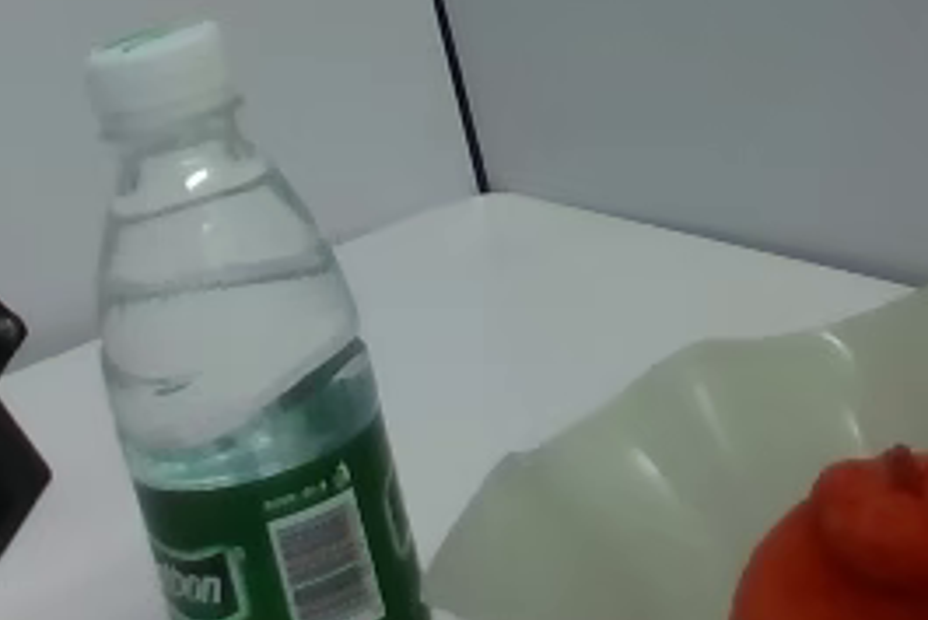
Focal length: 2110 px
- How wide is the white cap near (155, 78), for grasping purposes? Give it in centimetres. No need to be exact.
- About 2 cm
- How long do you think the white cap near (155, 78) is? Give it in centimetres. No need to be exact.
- About 3 cm
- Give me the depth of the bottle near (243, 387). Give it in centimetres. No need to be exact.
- About 47 cm
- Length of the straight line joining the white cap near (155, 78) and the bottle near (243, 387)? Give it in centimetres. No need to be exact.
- About 7 cm
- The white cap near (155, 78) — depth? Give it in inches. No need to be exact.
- About 18 in
